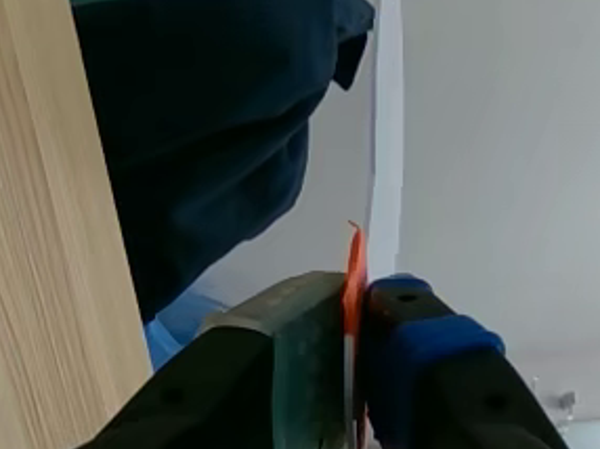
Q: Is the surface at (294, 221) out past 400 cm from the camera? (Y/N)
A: N
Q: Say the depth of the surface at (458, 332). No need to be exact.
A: roughly 10 cm
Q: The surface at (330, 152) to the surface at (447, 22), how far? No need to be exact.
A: roughly 38 cm
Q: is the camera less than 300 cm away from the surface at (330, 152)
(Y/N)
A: Y
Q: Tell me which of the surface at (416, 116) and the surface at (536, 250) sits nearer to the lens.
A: the surface at (416, 116)
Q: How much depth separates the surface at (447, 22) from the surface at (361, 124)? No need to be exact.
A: roughly 23 cm
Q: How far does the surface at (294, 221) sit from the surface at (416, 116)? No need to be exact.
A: roughly 41 cm
